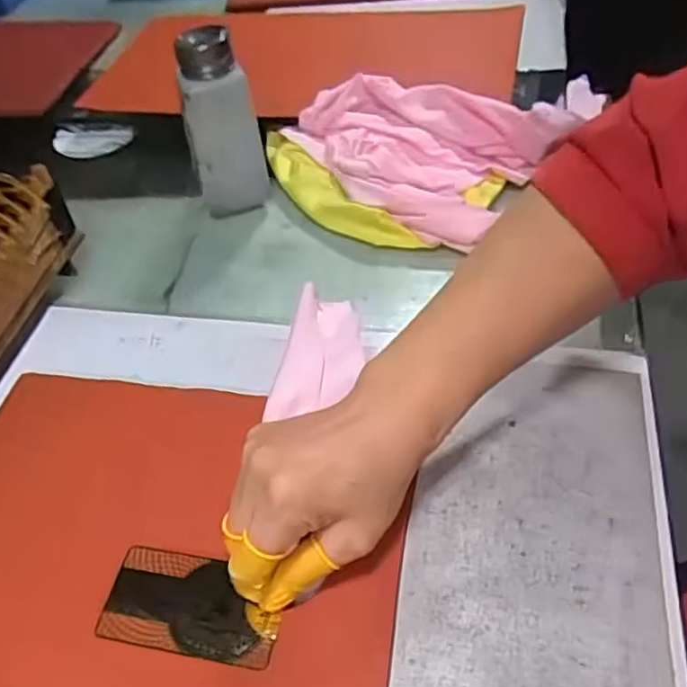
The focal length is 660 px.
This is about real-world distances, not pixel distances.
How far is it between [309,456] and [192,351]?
0.188 m

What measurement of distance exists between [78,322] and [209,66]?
20.2cm

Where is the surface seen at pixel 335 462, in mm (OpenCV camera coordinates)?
(-4, 51, 281)

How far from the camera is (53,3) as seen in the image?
0.869 m

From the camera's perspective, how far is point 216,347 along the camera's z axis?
44.2 cm

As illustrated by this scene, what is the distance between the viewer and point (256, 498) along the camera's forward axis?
0.276 meters

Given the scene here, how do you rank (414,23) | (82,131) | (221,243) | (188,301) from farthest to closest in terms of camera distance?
(414,23)
(82,131)
(221,243)
(188,301)

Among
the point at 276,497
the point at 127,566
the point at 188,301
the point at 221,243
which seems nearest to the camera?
the point at 276,497

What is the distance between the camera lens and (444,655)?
291 millimetres

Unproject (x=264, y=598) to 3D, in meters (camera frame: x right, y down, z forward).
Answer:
(-0.036, 0.116, 0.290)

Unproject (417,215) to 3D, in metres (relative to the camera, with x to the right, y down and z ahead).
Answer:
(0.052, -0.091, 0.497)

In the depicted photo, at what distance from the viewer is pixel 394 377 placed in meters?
0.319

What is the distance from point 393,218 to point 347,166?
0.065m

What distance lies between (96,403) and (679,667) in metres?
0.341

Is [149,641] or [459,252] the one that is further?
[459,252]

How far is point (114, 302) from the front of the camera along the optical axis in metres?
0.482

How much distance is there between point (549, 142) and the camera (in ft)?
1.799

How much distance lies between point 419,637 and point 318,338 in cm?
19.5

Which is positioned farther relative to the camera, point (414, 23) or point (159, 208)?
point (414, 23)

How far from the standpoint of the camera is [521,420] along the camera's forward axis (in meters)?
0.382

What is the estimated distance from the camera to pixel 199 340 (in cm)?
44.7

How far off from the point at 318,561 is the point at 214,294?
251 mm

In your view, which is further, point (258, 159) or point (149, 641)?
point (258, 159)
